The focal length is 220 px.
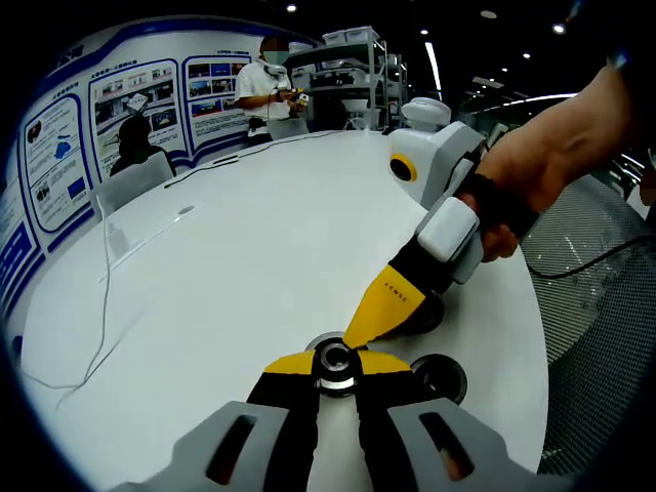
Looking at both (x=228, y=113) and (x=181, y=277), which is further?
(x=228, y=113)

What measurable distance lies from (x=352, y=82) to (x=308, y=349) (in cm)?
255.1

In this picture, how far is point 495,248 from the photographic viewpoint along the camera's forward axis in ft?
0.396

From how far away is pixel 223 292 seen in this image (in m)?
0.192

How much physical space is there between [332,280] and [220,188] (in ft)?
1.435

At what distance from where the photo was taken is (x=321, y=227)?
0.283 metres

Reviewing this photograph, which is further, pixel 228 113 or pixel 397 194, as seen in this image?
pixel 228 113

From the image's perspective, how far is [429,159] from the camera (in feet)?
0.422

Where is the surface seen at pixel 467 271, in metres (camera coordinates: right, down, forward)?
(0.083, 0.012, 0.114)

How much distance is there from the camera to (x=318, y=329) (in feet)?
0.519

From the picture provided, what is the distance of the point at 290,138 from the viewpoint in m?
1.214

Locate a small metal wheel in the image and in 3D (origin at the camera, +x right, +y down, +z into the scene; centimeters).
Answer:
(335, 361), at (0.2, 6.5, 11.6)

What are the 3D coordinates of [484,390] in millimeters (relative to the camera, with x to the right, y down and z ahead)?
(105, 96, 99)

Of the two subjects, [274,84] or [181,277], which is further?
[274,84]

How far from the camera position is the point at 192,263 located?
23.1 centimetres

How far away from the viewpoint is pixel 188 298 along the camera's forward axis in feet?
0.604

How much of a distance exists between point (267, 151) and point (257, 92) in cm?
62.2

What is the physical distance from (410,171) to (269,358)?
0.176 m
